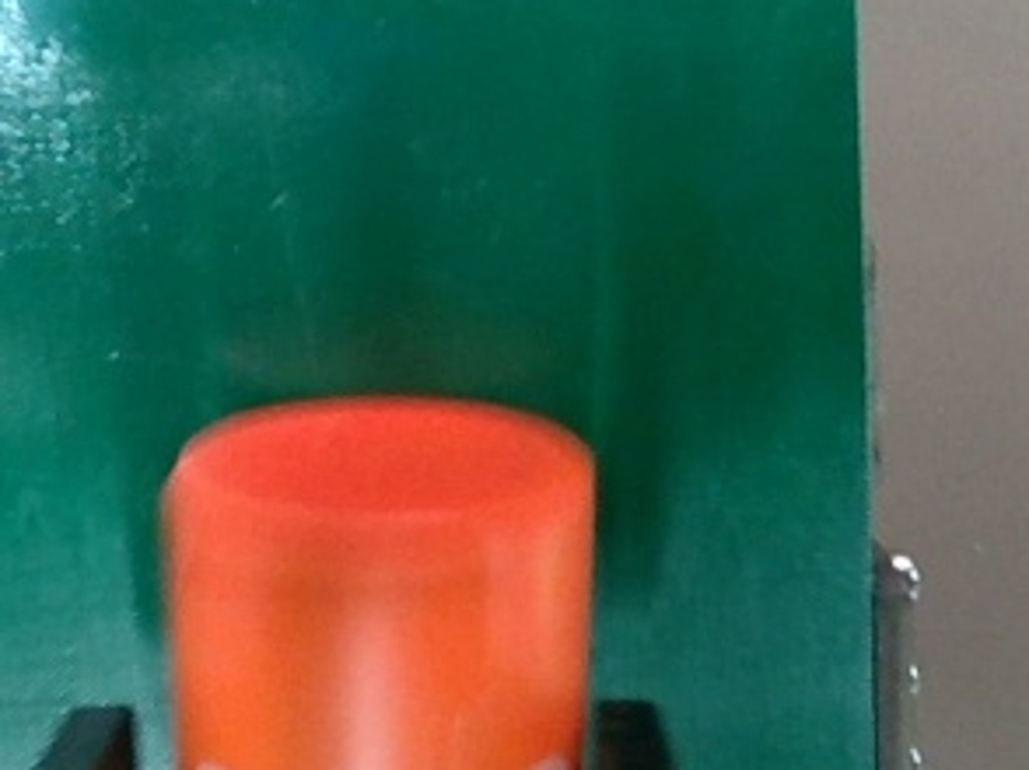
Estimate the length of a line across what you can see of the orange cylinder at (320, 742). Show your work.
Physical span: about 4.0 cm
Edge pixels: (180, 742), (579, 742)
Apparent span = 579 - 180 = 399 px
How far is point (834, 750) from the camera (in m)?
0.179
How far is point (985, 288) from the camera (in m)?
0.244
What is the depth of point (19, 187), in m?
0.159
